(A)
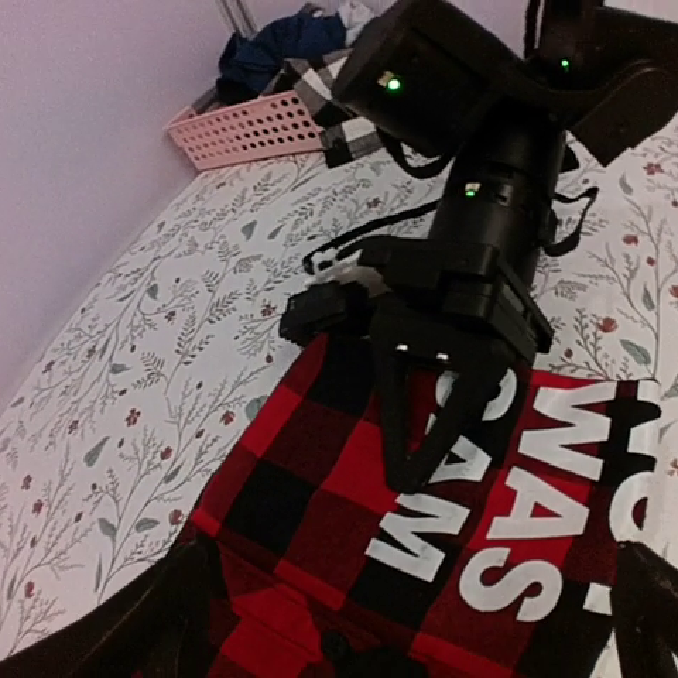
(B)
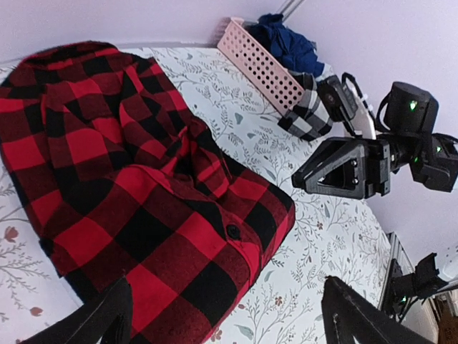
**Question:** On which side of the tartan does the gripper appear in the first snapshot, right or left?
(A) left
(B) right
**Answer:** (A)

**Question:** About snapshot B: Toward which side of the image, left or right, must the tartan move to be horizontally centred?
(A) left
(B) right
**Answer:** (B)

